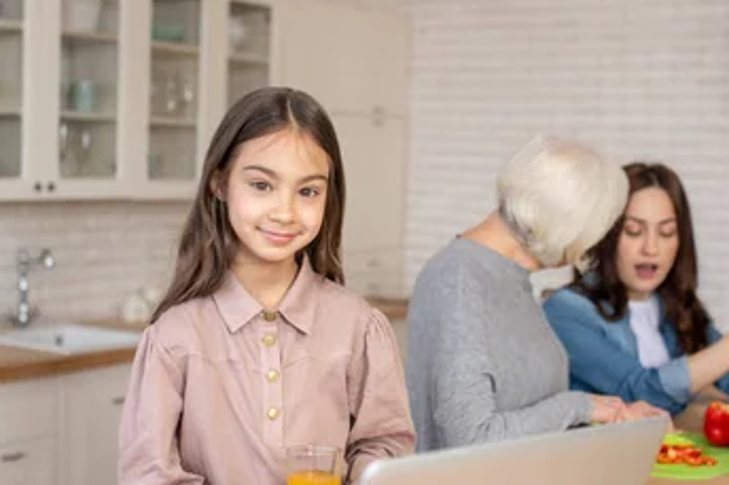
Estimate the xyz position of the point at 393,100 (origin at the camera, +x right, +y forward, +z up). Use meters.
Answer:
(0.13, 5.96, 0.67)

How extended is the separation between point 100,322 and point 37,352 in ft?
2.67

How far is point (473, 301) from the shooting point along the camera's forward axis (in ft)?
7.83

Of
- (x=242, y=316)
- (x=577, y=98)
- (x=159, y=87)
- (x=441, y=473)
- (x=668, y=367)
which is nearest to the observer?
(x=441, y=473)

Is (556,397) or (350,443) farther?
(556,397)

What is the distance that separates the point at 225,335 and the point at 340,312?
0.19m

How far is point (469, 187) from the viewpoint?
5903 millimetres

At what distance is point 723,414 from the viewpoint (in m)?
2.57

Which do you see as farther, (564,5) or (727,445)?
(564,5)

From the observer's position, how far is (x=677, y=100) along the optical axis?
17.4ft

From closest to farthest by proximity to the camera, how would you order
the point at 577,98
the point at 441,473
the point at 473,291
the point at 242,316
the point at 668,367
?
the point at 441,473, the point at 242,316, the point at 473,291, the point at 668,367, the point at 577,98

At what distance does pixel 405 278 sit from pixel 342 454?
4.32 metres

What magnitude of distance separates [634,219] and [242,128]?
1458 mm

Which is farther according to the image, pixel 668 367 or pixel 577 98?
pixel 577 98

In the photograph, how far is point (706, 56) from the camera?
5.22 meters

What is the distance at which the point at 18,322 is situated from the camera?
4.49 meters

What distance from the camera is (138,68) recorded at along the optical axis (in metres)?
4.53

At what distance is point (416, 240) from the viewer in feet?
19.9

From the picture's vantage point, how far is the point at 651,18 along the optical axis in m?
5.37

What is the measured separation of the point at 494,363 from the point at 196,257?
26.6 inches

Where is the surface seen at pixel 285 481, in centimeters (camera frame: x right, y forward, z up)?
(-12, 190, -36)

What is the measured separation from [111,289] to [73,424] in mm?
1040

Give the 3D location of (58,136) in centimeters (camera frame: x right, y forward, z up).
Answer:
(-103, 427, 36)
